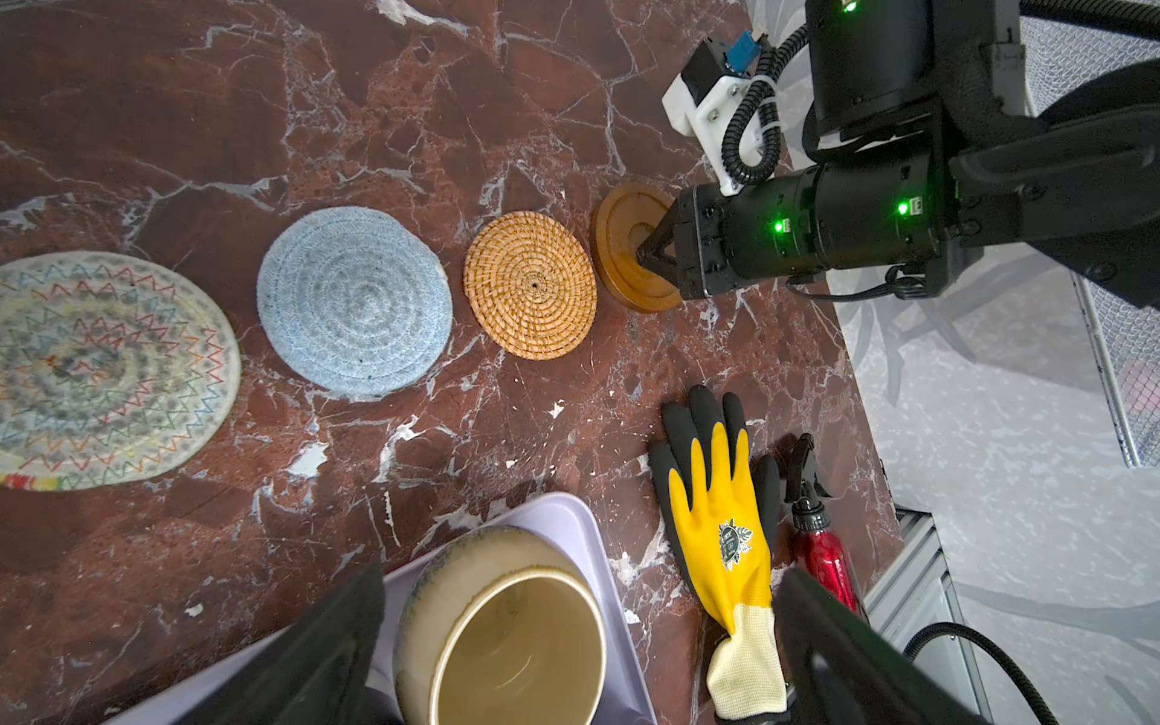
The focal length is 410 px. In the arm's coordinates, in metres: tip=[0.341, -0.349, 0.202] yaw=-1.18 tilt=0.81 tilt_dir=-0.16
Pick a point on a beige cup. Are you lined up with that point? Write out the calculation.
Beige cup: at (501, 625)
Going straight down, the gripper lands at: (426, 503)
Gap right in the image ≈ 0.046 m
Gap up in the image ≈ -0.068 m
Image right, in the arm's axes = (cos(yaw), sin(yaw)) = (cos(-1.18), sin(-1.18)) = (0.381, -0.925)
Image up, in the arm's axes = (-sin(yaw), cos(yaw)) = (0.925, 0.381)
Move = gap right × image right + gap up × image up = 0.046 × (0.381, -0.925) + (-0.068) × (0.925, 0.381) = (-0.045, -0.068) m
New position = tip + move = (0.341, -0.349) + (-0.045, -0.068) = (0.296, -0.417) m
Length of the move = √((-0.045)² + (-0.068)²) = 0.082 m
Lined up (within 0.02 m)? 0.082 ≥ 0.02, so no
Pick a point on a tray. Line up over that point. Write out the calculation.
Tray: at (553, 515)
Going straight down, the gripper lands at: (426, 503)
Gap right in the image ≈ 0.086 m
Gap up in the image ≈ -0.012 m
Image right, in the arm's axes = (cos(yaw), sin(yaw)) = (cos(-1.18), sin(-1.18)) = (0.381, -0.925)
Image up, in the arm's axes = (-sin(yaw), cos(yaw)) = (0.925, 0.381)
Move = gap right × image right + gap up × image up = 0.086 × (0.381, -0.925) + (-0.012) × (0.925, 0.381) = (0.022, -0.084) m
New position = tip + move = (0.341, -0.349) + (0.022, -0.084) = (0.363, -0.433) m
Length of the move = √(0.022² + (-0.084)²) = 0.087 m
Lined up before moving (within 0.02 m)? 0.087 ≥ 0.02, so no
